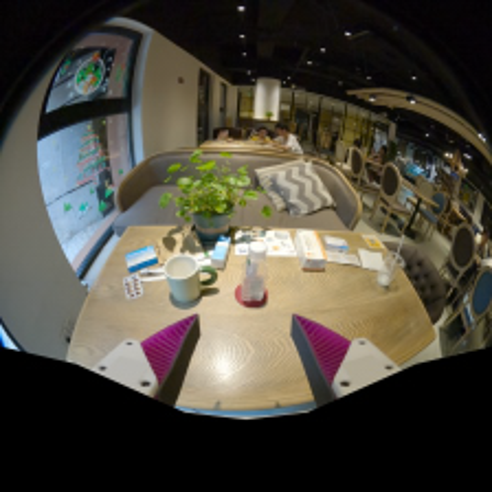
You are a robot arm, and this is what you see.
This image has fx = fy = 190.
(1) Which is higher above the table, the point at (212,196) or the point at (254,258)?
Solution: the point at (212,196)
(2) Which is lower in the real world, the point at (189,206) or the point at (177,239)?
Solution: the point at (177,239)
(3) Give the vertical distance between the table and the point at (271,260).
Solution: about 0.0 inches
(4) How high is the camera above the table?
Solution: about 16.3 inches
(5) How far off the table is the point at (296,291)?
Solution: about 0.0 inches
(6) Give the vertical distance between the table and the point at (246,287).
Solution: about 2.3 inches
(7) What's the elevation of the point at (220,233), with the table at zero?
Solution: about 1.5 inches
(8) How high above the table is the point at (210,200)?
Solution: about 6.4 inches
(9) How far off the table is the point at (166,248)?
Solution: about 1.1 inches
